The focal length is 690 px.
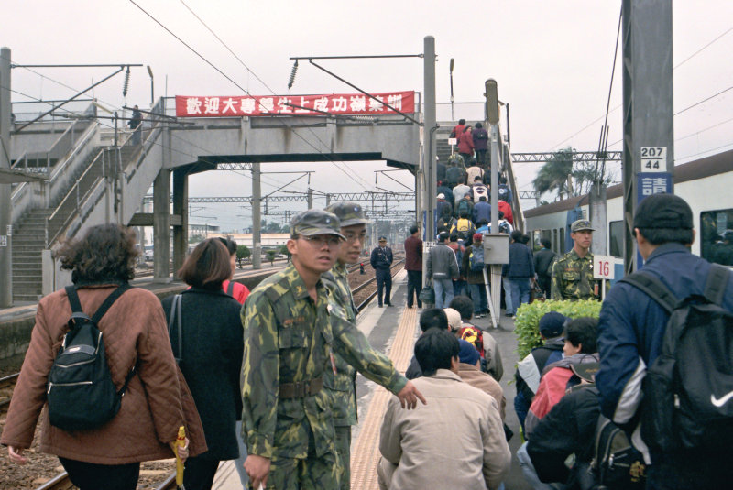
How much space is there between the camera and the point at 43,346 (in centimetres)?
305

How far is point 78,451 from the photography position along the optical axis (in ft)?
9.77

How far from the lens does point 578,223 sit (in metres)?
7.23

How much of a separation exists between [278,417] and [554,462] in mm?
1279

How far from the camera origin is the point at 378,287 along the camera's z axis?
56.0 feet

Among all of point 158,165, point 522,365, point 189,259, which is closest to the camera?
point 189,259

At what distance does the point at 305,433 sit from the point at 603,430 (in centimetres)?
126

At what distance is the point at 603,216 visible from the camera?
31.3 ft

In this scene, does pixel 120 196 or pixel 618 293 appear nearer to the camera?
pixel 618 293

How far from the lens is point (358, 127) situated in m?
26.4

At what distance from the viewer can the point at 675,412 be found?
7.64 feet

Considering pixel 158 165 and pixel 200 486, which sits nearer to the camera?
pixel 200 486

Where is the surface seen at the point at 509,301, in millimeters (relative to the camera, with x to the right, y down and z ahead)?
(2628, 1041, 12594)

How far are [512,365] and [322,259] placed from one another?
649 centimetres

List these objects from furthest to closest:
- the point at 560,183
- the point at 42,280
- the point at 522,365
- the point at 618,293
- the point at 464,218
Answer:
the point at 560,183
the point at 42,280
the point at 464,218
the point at 522,365
the point at 618,293

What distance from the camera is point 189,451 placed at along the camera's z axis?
131 inches

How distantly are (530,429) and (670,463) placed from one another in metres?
1.43

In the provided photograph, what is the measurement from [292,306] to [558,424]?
4.29 ft

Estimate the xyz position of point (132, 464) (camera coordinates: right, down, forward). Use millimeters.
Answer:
(-1053, 989, 3090)

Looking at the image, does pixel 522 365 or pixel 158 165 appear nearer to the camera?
pixel 522 365

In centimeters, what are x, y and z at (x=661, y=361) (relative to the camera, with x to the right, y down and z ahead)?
(102, 40, 238)

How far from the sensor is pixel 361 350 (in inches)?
130

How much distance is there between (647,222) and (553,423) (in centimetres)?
101
